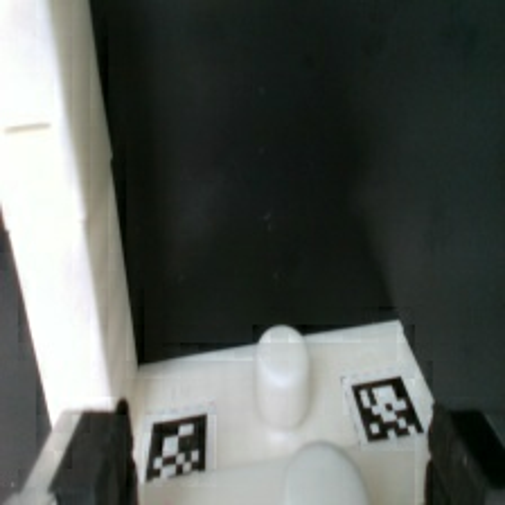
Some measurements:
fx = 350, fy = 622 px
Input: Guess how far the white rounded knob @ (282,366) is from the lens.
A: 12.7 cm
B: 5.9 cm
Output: A
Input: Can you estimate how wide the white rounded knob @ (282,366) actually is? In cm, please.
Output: 1.9 cm
